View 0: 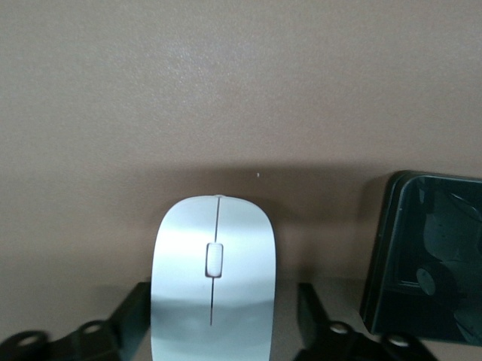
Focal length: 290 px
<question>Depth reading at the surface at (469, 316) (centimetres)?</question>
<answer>About 14.7 cm.</answer>
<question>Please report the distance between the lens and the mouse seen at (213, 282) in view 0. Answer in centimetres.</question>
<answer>About 13.5 cm.</answer>
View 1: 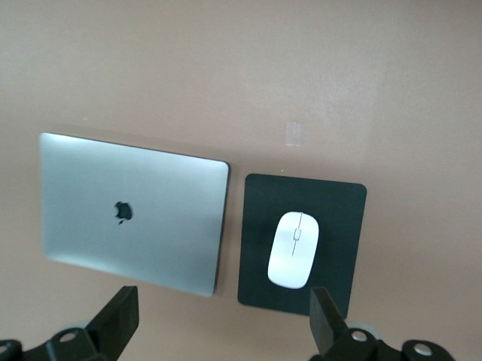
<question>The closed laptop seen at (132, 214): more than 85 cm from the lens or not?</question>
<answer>No.</answer>
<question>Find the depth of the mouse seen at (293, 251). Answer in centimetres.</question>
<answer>About 39.9 cm.</answer>
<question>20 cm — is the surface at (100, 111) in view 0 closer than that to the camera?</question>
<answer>Yes.</answer>
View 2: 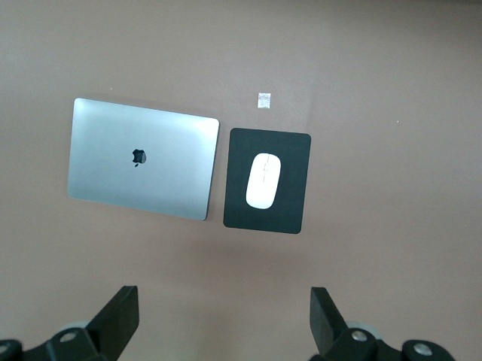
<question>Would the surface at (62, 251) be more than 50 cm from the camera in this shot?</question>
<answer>Yes.</answer>
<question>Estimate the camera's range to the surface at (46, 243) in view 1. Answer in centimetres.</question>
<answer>About 48.7 cm.</answer>
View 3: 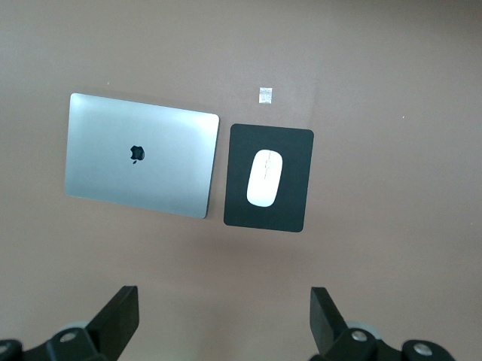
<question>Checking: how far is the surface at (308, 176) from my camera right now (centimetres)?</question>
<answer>About 57.7 cm.</answer>
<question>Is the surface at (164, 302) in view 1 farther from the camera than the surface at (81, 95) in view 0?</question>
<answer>Yes.</answer>
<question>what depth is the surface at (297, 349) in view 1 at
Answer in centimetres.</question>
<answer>About 44.7 cm.</answer>
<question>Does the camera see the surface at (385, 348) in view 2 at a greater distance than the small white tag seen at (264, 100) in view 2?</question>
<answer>No.</answer>
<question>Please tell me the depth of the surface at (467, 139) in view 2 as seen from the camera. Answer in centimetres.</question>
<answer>About 56.3 cm.</answer>
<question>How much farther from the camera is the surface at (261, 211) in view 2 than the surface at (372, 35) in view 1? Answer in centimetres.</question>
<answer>26.1 cm.</answer>
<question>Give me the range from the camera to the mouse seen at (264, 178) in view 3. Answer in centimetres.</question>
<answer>About 58.4 cm.</answer>
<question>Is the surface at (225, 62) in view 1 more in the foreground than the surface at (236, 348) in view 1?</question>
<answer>Yes.</answer>
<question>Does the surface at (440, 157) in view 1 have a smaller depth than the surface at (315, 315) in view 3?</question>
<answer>No.</answer>
